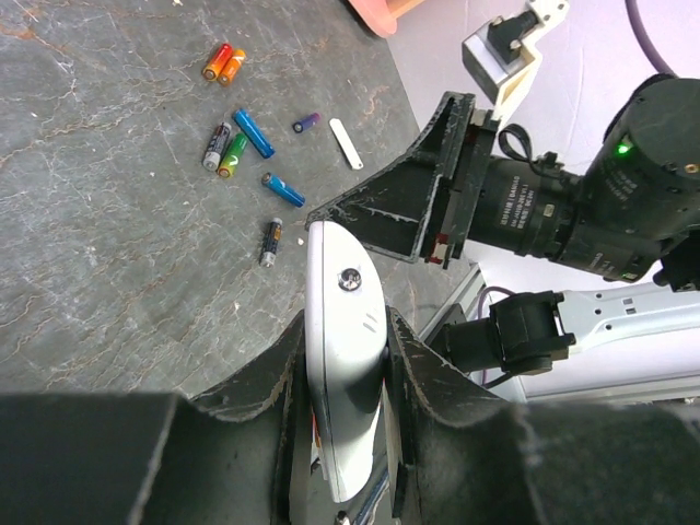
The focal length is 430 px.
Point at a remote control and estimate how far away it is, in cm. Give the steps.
Pixel: (342, 372)
Opposite edges: (306, 362), (382, 362)
Size in the image = 382 − 306 = 76 px
Actual size ≈ 1.8 cm
Depth = focal length × actual size / size in the image = 430 × 1.8 / 76 = 10.2 cm
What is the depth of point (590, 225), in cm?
24.3
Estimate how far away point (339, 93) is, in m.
0.517
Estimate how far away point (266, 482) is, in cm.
5.8
